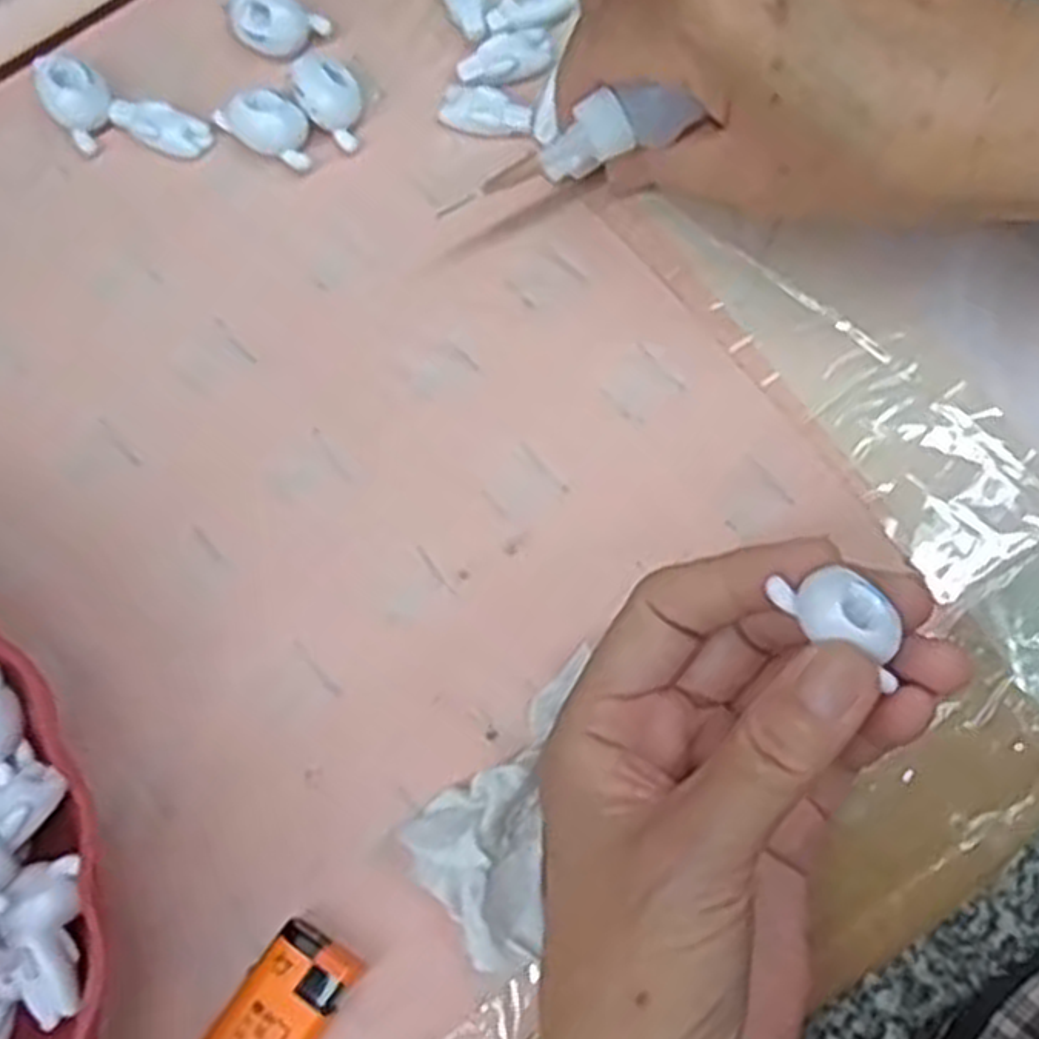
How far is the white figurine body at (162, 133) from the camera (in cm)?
34.7
